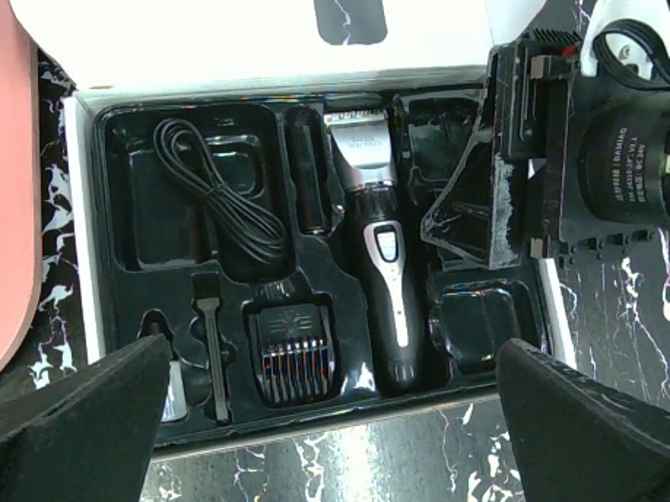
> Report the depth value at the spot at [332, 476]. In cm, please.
35.8 centimeters
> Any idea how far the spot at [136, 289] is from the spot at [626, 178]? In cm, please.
24.5 centimeters
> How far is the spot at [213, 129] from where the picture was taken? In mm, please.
347 millimeters
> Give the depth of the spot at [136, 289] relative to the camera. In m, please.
0.311 meters
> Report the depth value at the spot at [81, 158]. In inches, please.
12.3 inches
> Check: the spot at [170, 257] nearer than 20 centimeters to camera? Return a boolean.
False
